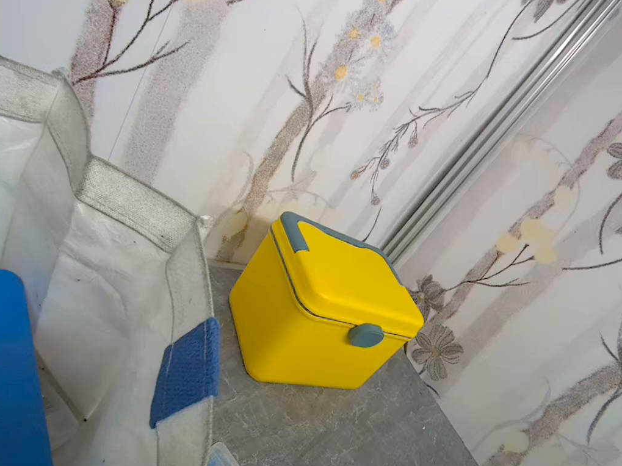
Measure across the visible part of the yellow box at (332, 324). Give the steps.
Physical size ~ 22.2 cm
Opposite edges: (244, 270), (388, 358)
Size in the image = sqrt((388 - 244)**2 + (358 - 270)**2) = 169 px
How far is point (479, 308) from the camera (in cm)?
77.8
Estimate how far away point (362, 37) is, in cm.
53.6
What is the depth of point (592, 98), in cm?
70.5
